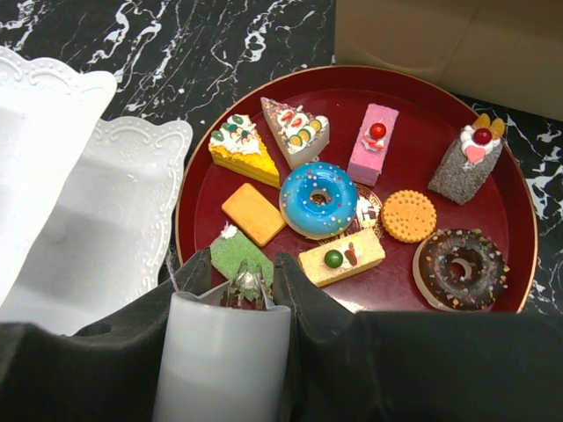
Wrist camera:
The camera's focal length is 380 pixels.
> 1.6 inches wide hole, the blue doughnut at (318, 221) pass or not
No
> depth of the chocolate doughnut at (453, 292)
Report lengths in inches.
About 11.5 inches from the camera.
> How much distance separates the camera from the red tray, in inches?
The camera is 15.4 inches from the red tray.
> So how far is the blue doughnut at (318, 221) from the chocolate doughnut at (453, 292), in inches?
It comes to 4.6 inches.
